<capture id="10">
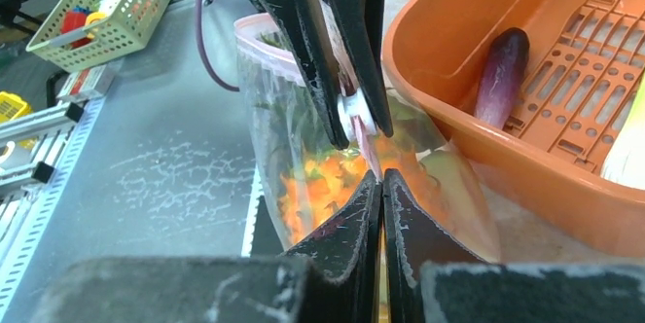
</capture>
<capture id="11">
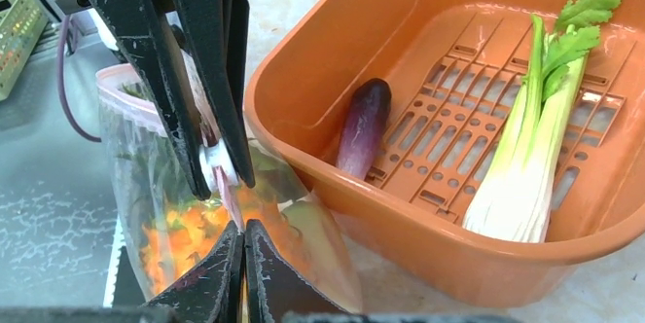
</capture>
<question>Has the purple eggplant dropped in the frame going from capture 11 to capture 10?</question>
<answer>no</answer>
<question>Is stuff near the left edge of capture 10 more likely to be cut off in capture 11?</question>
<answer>yes</answer>
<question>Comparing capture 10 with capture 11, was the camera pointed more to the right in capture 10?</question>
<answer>no</answer>
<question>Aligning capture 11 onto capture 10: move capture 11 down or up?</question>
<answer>up</answer>
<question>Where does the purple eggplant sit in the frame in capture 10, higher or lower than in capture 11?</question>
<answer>higher</answer>
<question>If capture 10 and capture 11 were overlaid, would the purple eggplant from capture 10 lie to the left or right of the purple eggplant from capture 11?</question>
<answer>right</answer>
